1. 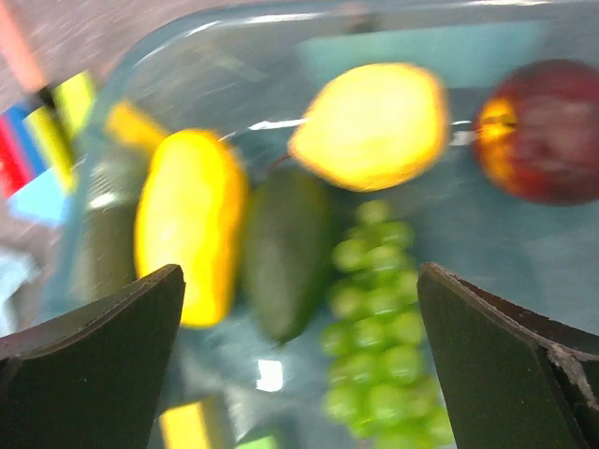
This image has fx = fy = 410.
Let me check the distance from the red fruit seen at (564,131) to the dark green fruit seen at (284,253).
~14.7cm
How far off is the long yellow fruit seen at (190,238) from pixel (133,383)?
~13.4cm
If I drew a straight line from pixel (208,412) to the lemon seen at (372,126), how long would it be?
~20.0cm
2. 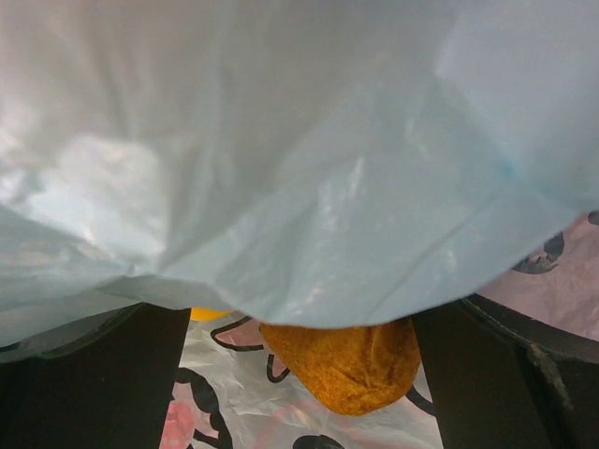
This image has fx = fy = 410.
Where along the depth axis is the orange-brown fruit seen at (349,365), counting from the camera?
~15.6cm
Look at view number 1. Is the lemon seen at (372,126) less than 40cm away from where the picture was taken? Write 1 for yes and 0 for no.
1
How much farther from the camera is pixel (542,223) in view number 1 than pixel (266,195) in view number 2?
9.0cm
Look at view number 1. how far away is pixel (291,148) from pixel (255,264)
~10.4cm
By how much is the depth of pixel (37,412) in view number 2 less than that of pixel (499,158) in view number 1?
14.3cm
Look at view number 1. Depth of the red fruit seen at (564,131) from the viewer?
~18.3cm
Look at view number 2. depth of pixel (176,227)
~16.4cm
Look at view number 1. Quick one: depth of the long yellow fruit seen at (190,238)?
~23.4cm
